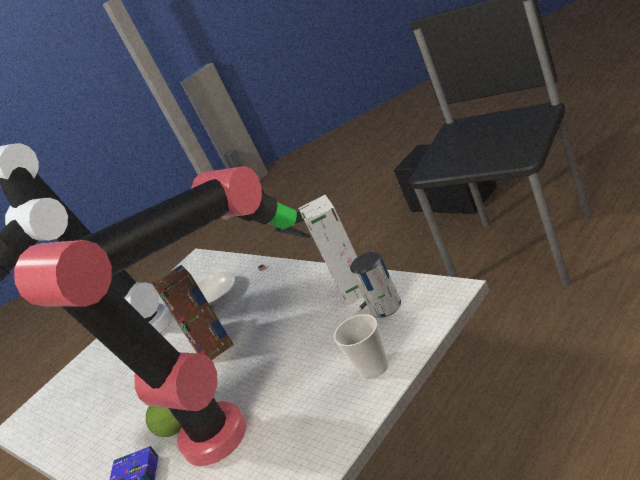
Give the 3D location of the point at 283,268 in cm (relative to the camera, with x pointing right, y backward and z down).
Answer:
(-9.0, -181.9, 7.0)

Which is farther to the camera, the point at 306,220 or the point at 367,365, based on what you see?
the point at 306,220

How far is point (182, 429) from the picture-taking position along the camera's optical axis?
1.40 metres

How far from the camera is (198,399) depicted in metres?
1.28

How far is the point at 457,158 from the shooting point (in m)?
2.41

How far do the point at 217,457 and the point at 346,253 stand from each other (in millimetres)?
476

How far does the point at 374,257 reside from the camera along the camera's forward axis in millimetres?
1451

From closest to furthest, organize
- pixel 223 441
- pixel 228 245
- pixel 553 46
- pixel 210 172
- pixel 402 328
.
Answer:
1. pixel 223 441
2. pixel 402 328
3. pixel 210 172
4. pixel 228 245
5. pixel 553 46

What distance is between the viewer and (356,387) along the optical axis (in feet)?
4.42

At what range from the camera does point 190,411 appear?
4.281 feet

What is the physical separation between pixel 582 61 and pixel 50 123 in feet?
9.09

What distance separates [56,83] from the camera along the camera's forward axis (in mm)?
3841

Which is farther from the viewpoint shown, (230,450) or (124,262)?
(230,450)

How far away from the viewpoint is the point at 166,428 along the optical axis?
4.632 ft

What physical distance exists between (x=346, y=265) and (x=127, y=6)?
109.73 inches

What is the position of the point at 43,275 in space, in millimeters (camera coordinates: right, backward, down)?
(-407, -1090, 52)

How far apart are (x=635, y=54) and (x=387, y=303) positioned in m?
2.72
